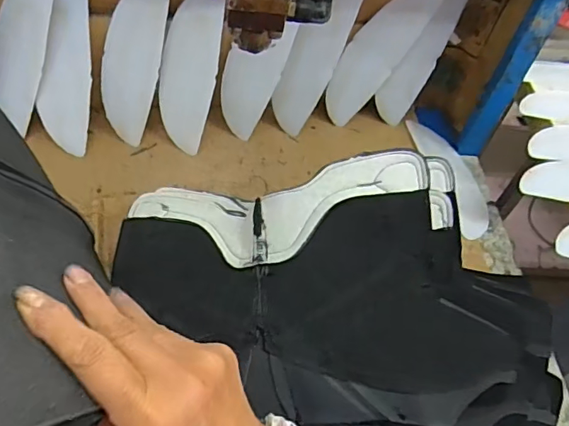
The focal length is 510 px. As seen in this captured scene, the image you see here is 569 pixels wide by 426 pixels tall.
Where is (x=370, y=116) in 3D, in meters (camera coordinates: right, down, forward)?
(0.121, -0.135, 0.718)

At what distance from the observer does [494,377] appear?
0.436 m

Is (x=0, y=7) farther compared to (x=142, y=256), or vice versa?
(x=0, y=7)

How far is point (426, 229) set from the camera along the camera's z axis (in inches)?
16.77

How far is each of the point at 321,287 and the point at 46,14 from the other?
422mm

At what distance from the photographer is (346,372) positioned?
40.1 cm

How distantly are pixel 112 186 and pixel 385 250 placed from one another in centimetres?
33.8

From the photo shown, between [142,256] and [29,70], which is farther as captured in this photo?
[29,70]

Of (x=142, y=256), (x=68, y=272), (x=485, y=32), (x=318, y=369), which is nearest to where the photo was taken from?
(x=68, y=272)

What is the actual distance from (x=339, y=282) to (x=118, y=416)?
0.228 m

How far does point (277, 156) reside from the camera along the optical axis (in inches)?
25.72

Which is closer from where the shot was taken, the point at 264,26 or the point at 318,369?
the point at 264,26

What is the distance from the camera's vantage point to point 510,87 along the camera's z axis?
617 millimetres

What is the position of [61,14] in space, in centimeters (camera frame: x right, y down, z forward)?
(-24.9, -22.2, 55.2)

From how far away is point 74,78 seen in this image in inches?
22.65

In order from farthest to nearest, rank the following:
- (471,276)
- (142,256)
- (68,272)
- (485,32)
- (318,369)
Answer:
(485,32)
(471,276)
(142,256)
(318,369)
(68,272)

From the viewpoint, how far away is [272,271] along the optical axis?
16.39 inches

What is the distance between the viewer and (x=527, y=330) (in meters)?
0.497

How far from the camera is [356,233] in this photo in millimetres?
420

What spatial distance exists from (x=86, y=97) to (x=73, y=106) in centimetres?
1.8

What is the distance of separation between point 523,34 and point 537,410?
0.391m

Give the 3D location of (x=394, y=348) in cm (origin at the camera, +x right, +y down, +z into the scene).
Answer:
(8.9, 11.0, 41.3)

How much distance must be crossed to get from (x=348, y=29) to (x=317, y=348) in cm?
38.2
